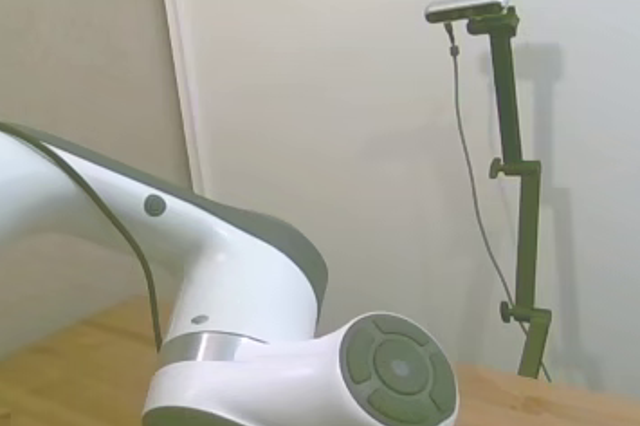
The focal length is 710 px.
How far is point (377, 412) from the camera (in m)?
0.361
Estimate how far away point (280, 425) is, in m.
0.386
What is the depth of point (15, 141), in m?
0.397
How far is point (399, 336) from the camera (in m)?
0.389
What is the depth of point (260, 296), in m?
0.433
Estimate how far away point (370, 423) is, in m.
0.364
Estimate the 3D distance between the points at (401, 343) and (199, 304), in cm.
12.5
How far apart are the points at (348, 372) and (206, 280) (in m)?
0.118
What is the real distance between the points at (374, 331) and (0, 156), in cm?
22.3
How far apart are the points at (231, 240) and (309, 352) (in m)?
0.101
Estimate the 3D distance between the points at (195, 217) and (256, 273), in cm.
5.4
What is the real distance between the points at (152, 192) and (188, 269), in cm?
5.9
